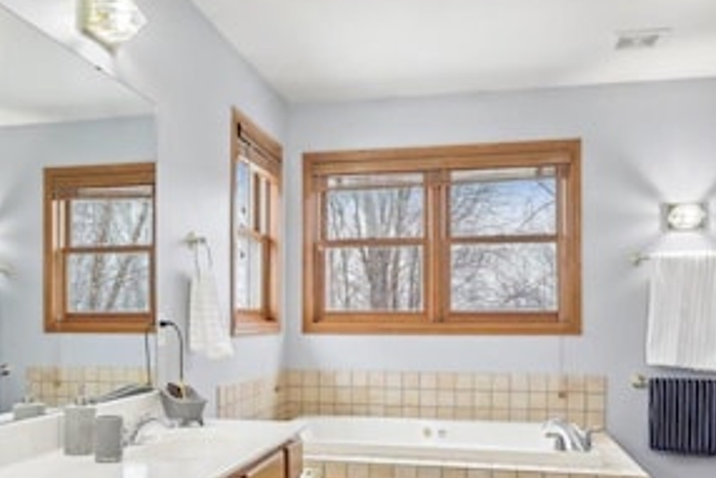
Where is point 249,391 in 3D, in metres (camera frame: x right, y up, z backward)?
(-0.58, -0.81, -3.79)

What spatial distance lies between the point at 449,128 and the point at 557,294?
3.90 feet

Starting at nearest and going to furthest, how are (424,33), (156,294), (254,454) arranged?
1. (254,454)
2. (156,294)
3. (424,33)

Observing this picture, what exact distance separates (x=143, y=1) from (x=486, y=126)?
7.93 feet

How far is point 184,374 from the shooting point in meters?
2.89

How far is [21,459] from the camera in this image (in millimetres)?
1921

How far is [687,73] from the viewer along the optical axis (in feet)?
14.4

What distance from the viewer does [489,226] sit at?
4.63m

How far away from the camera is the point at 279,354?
4468mm

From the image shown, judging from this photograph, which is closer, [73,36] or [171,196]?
[73,36]

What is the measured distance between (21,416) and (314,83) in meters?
2.88

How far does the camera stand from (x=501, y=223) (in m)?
4.62

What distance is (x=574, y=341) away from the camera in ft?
14.4

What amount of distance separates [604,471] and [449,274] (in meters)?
1.73

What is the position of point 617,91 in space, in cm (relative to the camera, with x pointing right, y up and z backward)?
(146, 81, -452)

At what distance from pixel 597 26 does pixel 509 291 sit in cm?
158

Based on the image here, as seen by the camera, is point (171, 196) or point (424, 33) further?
point (424, 33)

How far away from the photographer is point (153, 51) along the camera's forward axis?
2.82 m

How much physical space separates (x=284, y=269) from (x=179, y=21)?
1.90m

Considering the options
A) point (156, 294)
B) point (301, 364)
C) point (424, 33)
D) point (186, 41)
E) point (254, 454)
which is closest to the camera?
point (254, 454)

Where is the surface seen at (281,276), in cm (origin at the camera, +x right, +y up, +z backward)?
(-49, -25, -457)

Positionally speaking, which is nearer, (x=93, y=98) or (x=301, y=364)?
(x=93, y=98)

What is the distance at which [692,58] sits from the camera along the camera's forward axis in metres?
4.15
